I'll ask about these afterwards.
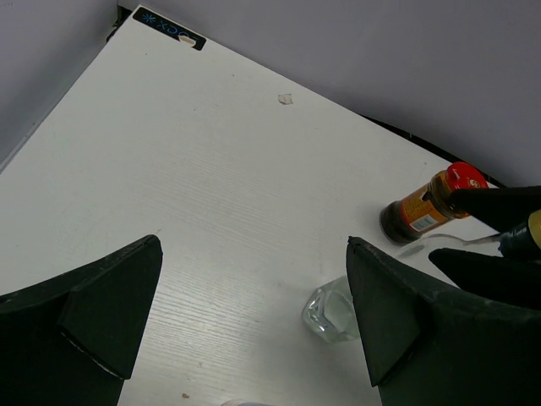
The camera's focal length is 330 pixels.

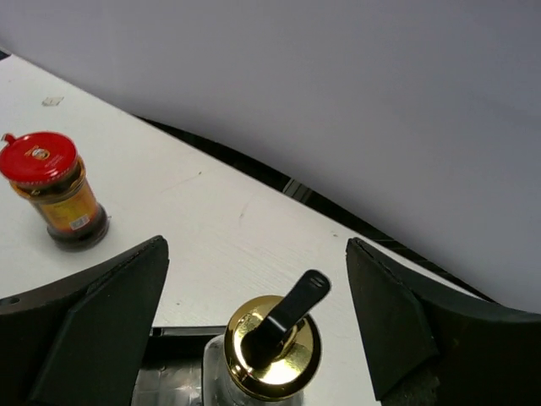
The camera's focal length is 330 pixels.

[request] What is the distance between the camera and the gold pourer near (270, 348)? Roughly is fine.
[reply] 0.09 m.
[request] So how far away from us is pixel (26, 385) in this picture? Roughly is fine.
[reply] Depth: 0.07 m.
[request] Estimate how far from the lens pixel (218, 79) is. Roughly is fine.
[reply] 0.46 m, roughly.
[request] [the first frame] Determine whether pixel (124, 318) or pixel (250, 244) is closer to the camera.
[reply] Pixel (124, 318) is closest.
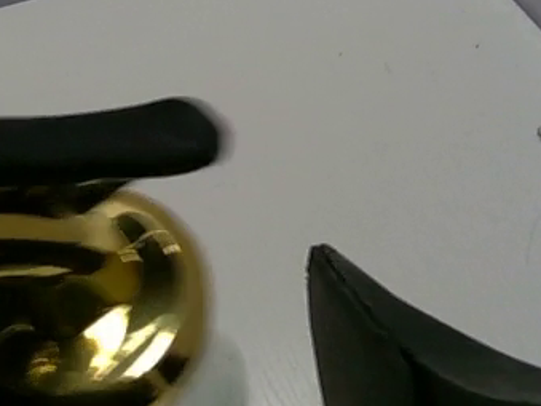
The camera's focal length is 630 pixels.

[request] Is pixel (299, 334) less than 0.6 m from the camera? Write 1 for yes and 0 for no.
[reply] 1
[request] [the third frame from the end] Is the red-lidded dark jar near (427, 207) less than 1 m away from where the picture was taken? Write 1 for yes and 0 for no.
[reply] 1
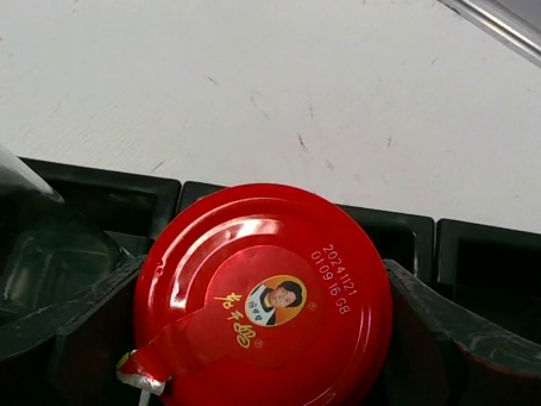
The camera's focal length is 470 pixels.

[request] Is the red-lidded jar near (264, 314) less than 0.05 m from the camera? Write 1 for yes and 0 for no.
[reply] 0
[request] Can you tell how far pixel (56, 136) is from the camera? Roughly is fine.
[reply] 0.32 m.
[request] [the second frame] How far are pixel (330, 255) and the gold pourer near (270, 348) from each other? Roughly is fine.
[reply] They're about 0.37 m apart.
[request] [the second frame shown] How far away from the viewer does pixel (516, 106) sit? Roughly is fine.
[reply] About 0.30 m from the camera.
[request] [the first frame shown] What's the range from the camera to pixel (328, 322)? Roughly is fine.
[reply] The camera is 0.38 m from pixel (328, 322).
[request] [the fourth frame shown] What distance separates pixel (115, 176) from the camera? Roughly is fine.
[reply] That's 0.22 m.
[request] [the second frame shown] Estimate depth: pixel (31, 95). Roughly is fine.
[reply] It's 0.54 m away.
